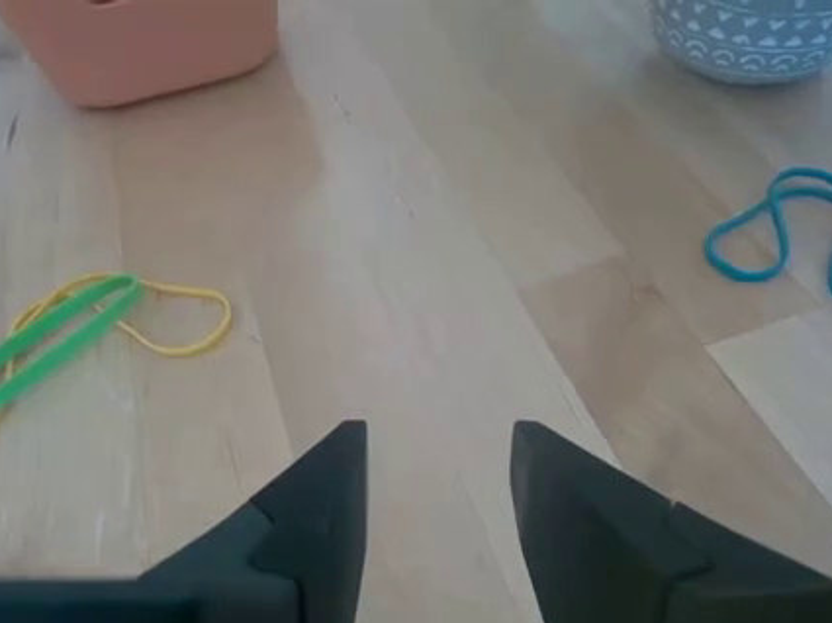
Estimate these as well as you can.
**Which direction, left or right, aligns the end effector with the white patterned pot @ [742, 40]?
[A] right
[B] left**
[A]

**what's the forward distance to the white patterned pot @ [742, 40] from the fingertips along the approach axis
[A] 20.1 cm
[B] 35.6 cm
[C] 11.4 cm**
[A]

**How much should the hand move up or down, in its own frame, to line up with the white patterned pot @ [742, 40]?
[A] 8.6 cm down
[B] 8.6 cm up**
[B]

